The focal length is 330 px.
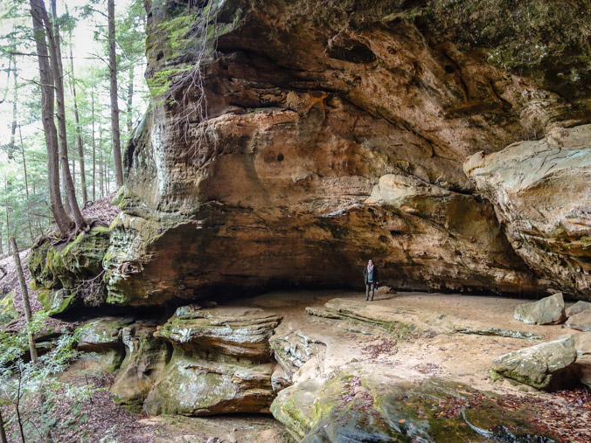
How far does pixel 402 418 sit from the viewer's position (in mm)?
4102

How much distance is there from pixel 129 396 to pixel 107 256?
4858 millimetres

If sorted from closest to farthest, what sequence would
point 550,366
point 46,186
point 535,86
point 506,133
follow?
1. point 550,366
2. point 535,86
3. point 506,133
4. point 46,186

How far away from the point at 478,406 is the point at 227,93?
29.2 feet

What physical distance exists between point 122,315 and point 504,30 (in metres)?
14.8

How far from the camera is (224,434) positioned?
899cm

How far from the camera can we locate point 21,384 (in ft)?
20.7

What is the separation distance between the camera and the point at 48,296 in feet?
43.6

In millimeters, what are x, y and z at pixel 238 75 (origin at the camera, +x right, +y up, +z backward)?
(-1559, 3949, -8996)

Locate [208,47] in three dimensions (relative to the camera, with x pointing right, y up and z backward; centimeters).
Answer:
(-227, 452, -860)

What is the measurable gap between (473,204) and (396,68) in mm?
3730

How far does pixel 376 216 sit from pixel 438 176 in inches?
74.4

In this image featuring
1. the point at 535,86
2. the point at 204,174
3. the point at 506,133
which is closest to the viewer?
the point at 535,86

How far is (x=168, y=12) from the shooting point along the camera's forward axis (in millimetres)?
9507

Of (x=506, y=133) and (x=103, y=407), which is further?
(x=103, y=407)

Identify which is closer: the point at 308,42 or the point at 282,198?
the point at 308,42

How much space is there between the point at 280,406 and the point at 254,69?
26.4 ft

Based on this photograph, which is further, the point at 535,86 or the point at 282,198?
the point at 282,198

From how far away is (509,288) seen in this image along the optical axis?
909cm

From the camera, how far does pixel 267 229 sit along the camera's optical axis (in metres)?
11.3

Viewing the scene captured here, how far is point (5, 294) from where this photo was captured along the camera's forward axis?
14.6 metres

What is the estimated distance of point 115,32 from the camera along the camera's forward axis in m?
15.1

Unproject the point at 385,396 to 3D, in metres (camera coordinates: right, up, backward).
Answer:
(1.23, -2.41, -4.67)
